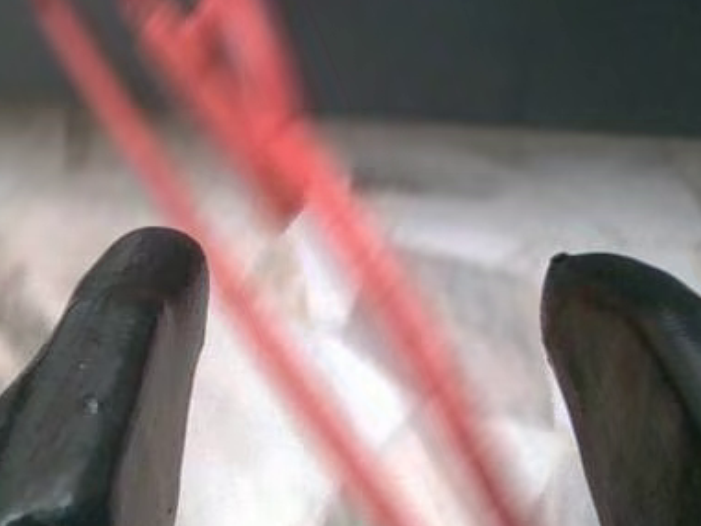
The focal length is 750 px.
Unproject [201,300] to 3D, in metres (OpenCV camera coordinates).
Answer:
(-0.020, 0.005, 0.099)

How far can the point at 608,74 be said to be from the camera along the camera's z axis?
928mm

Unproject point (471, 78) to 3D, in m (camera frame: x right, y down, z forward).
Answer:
(0.156, -0.237, 0.944)

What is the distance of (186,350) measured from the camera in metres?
0.09

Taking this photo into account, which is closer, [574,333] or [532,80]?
[574,333]

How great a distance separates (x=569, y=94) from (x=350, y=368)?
1.490ft

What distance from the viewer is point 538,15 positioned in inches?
34.58

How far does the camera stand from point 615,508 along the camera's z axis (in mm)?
85

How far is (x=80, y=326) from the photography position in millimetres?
70

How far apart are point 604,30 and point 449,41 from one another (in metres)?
0.18

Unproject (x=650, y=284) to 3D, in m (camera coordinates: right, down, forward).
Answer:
(0.033, 0.002, 0.084)

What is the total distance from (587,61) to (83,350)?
94.4 cm

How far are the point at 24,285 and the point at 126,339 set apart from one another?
1.09 meters

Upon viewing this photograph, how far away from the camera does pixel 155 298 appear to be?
0.07 metres

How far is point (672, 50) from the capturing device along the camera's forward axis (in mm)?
900

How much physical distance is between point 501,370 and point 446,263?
0.19 metres

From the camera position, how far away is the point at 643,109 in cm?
96.1

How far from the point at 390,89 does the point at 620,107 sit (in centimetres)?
29.7

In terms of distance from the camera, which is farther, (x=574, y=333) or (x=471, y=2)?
(x=471, y=2)

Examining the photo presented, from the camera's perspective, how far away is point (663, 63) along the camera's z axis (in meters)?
0.91
